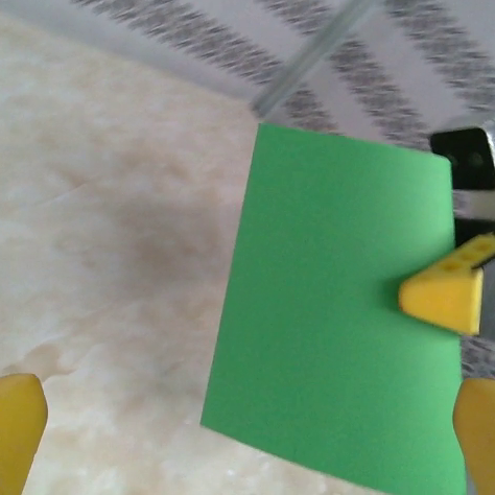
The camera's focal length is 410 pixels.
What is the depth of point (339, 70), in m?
0.841
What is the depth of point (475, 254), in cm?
21.1
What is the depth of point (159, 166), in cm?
52.3
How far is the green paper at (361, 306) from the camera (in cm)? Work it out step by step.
True size ≈ 17.1 cm
Endpoints: (329, 474), (393, 147)
Size in pixels = √((393 - 329)² + (474 - 147)²) = 333 px
Depth = focal length × true size / size in pixels = 410 × 17.1 / 333 = 21.1 cm
